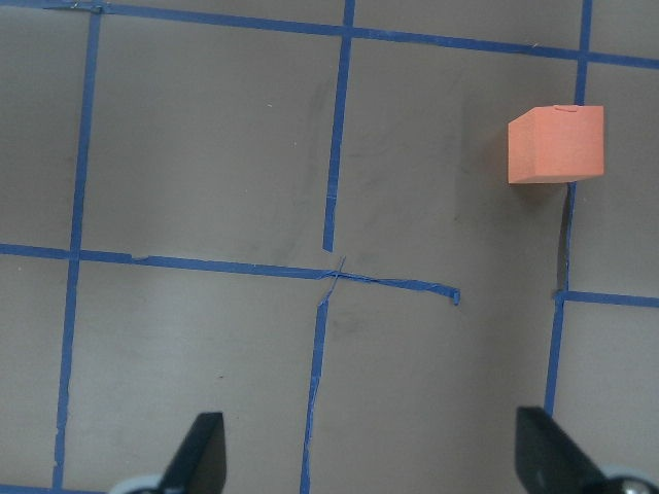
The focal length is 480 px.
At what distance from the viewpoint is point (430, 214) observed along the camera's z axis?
18.52 inches

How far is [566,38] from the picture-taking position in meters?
0.467

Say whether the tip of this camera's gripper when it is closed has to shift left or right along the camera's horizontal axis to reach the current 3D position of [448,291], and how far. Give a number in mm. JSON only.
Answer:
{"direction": "right", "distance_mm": 104}

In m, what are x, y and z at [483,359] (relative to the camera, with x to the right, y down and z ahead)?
(0.153, 0.111, 0.478)

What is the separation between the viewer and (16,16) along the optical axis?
1.481 ft

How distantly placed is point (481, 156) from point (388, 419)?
27.6 cm

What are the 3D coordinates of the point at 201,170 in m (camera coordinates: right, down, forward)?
(-0.125, -0.076, 0.462)

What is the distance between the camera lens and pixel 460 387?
1.569 ft

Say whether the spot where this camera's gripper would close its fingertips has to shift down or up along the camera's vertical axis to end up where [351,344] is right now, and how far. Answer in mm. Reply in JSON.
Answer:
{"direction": "down", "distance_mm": 37}

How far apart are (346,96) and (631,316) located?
0.361m

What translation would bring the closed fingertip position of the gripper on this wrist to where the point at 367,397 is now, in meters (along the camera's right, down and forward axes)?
(0.024, 0.091, 0.315)

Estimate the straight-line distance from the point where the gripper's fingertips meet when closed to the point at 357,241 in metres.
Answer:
0.316

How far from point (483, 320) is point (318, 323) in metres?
0.164

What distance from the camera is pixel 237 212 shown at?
1.525 feet

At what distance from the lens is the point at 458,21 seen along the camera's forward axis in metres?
0.463

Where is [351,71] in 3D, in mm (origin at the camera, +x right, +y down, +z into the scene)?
(20, -172, 462)

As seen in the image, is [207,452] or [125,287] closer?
[207,452]

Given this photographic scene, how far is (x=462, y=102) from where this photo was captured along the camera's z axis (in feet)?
1.532

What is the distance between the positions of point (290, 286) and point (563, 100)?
0.326m

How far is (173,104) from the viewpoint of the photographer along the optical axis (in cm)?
45.9

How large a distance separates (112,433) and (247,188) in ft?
0.905

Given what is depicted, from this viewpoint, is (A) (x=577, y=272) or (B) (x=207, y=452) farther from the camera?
(A) (x=577, y=272)

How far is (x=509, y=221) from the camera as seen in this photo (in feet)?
1.553

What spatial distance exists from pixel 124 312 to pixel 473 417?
36.1 centimetres

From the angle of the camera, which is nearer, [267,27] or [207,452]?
[207,452]
